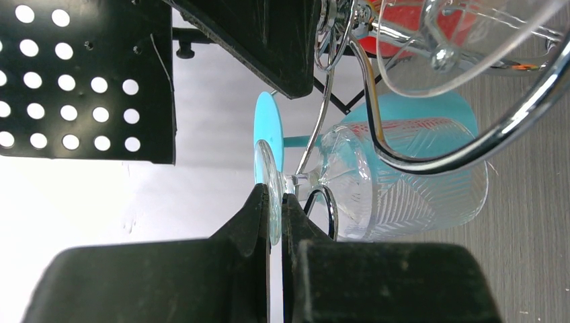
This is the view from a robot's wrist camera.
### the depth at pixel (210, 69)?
26.5 inches.

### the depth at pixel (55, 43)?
15.8 inches.

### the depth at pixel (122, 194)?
24.7 inches.

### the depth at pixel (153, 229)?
25.1 inches.

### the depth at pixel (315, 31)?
5.3 inches.

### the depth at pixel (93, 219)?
24.2 inches.

